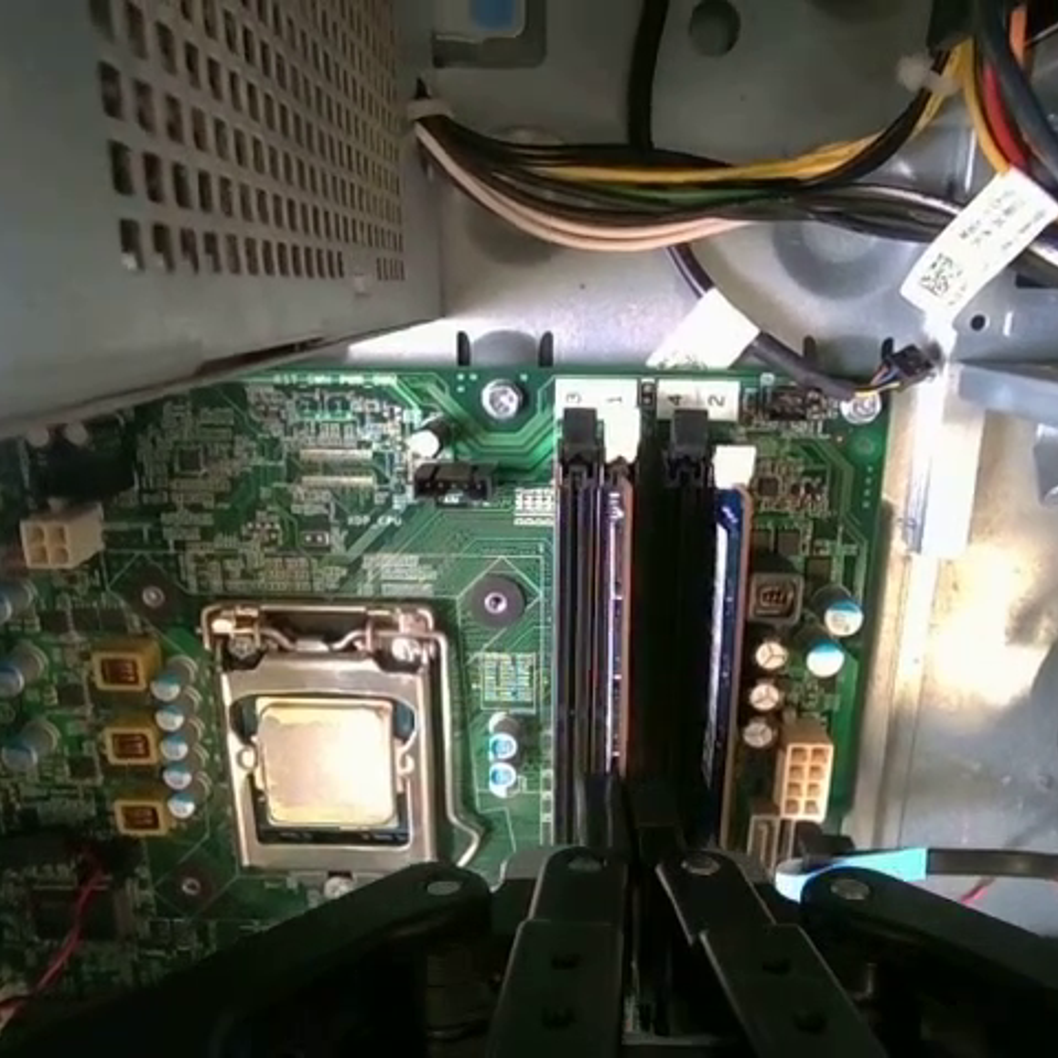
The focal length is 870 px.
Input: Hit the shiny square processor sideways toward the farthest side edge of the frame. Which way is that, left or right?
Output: right
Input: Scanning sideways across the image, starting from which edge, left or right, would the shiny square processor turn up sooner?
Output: left
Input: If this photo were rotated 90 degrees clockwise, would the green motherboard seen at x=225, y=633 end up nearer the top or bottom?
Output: top
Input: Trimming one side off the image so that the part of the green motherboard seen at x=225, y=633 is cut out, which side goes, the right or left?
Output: left
